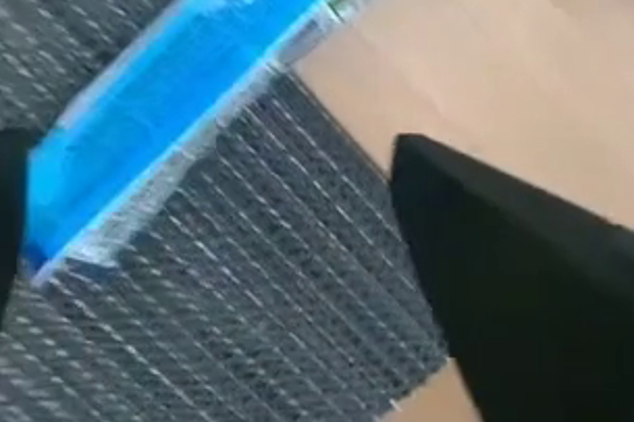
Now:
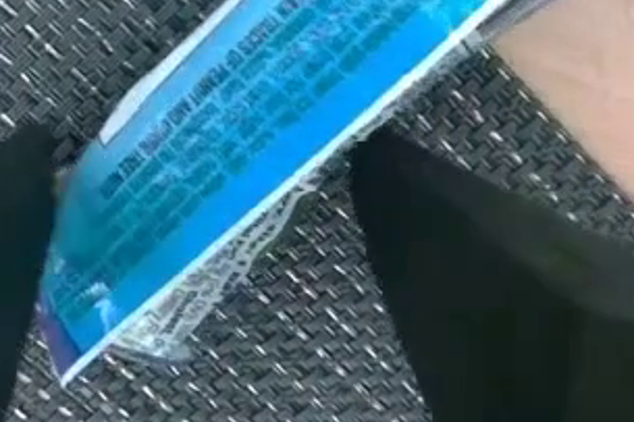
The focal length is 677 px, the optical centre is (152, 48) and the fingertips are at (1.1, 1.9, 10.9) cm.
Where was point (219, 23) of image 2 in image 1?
[132, 56]
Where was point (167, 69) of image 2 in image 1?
[99, 85]
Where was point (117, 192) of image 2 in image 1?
[70, 157]
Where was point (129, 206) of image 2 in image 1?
[78, 168]
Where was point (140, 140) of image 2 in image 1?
[84, 125]
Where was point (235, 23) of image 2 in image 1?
[143, 57]
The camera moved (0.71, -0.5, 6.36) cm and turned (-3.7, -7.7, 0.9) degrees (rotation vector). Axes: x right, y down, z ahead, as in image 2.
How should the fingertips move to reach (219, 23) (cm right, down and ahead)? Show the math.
In image 1: (132, 56)
Lens distortion: small
With the camera's turn undone = (132, 56) rotated by (3.7, 7.7, -0.9) degrees = (223, 12)
Disparity in y = 12 − 23 = -11 px
Pixels from centre = 12 − 48 = -36 px
Depth = (focal length × move down − pixels from centre × move ahead) / disparity = (677 × (-0.5) − (-36) × 6.36) / (-11) = (-338.5 − (-228.96)) / (-11) = -109.54 / (-11) = 10.0 cm
Right of the camera = (x − centre x) × depth / focal length = (219 − 152) × 10.0 / 677 = 1.0 cm
Down from the camera = (y − centre y) × depth / focal length = (23 − 48) × 10.0 / 677 = -0.4 cm
Offset = (right, down, depth) − fingertips = (1.0, -0.4, 10.0) − (1.1, 1.9, 10.9) = (-0.1, -2.3, -0.9) cm
Between the fingers? no
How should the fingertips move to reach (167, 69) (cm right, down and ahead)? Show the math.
In image 1: (99, 85)
Lens distortion: small
With the camera's turn undone = (99, 85) rotated by (3.7, 7.7, -0.9) degrees = (190, 41)
Disparity in y = 41 − 69 = -28 px
Pixels from centre = 41 − 48 = -7 px
Depth = (focal length × move down − pixels from centre × move ahead) / disparity = (677 × (-0.5) − (-7) × 6.36) / (-28) = (-338.5 − (-44.52)) / (-28) = -293.98 / (-28) = 10.5 cm
Right of the camera = (x − centre x) × depth / focal length = (167 − 152) × 10.5 / 677 = 0.2 cm
Down from the camera = (y − centre y) × depth / focal length = (69 − 48) × 10.5 / 677 = 0.3 cm
Offset = (right, down, depth) − fingertips = (0.2, 0.3, 10.5) − (1.1, 1.9, 10.9) = (-0.9, -1.6, -0.4) cm
Between the fingers? maybe
